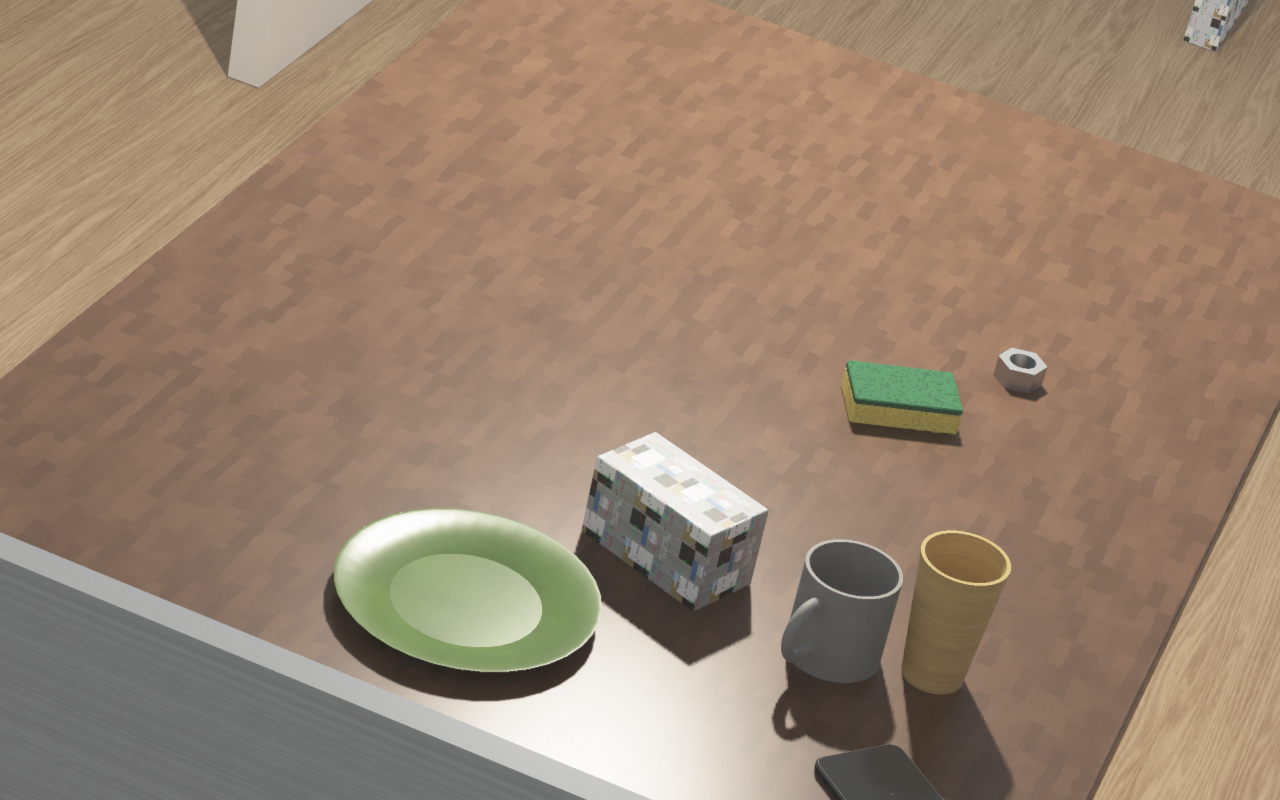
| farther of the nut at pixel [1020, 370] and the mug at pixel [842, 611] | the nut |
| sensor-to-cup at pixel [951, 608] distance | 7.9 feet |
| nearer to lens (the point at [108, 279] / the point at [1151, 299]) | the point at [1151, 299] |
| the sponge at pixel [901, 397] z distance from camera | 9.1 feet |
